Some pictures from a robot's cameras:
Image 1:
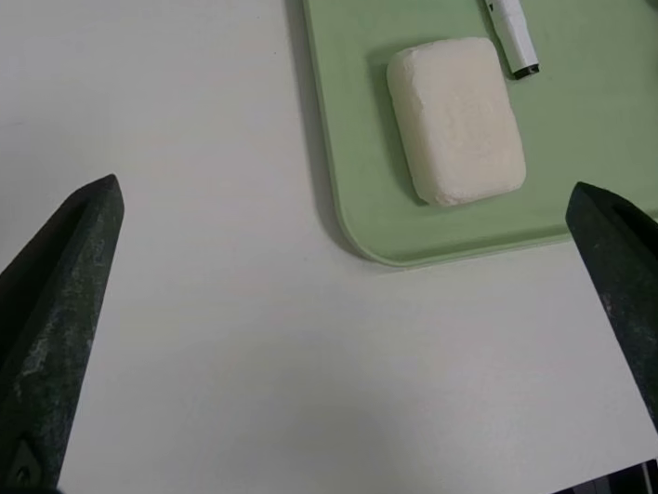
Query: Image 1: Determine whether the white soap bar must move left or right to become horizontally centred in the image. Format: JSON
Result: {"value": "left"}
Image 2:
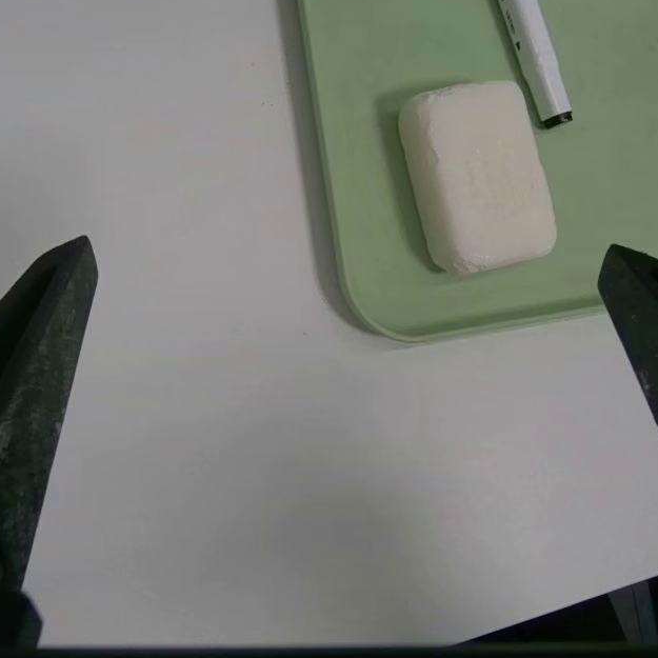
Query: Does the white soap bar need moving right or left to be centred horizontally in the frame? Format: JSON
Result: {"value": "left"}
